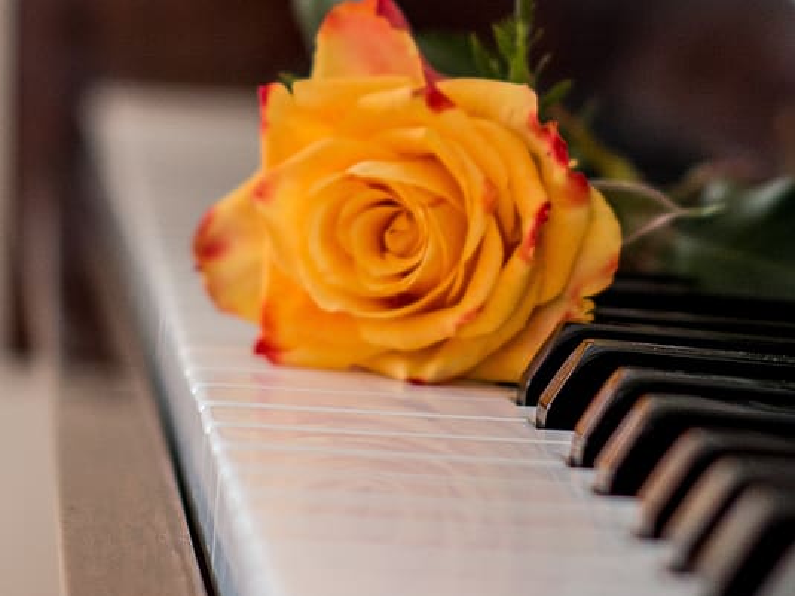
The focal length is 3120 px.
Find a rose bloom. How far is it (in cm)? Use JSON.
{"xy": [406, 216], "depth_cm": 49.4}
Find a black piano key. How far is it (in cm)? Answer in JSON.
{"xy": [788, 326], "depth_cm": 51.9}
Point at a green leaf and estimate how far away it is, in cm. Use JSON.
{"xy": [794, 247], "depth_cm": 54.0}
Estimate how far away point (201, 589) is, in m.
0.45
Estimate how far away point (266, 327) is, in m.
0.51
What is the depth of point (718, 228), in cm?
54.5
